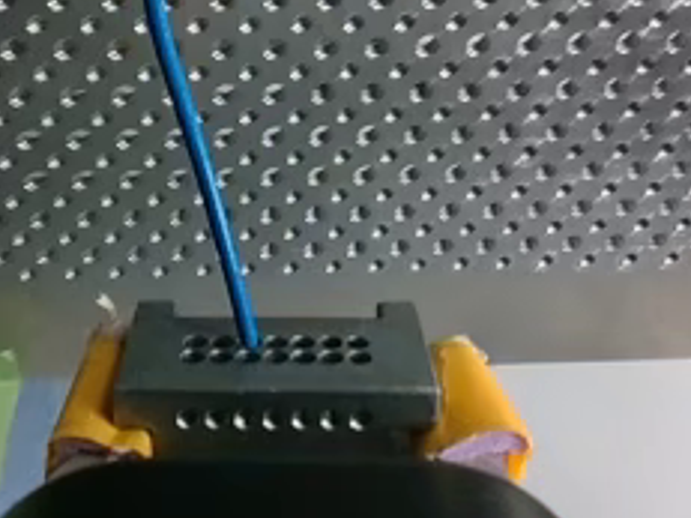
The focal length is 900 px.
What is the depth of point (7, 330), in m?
0.430
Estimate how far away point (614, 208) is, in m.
0.409
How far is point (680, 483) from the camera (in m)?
0.783
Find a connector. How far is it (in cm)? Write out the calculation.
Position in the image: (276, 369)
Endpoints: (115, 380), (432, 380)
Apparent size = 432 - 115 = 317 px
True size ≈ 4.1 cm
Distance = focal length · true size / apparent size = 900 · 4.1 / 317 = 11.6 cm
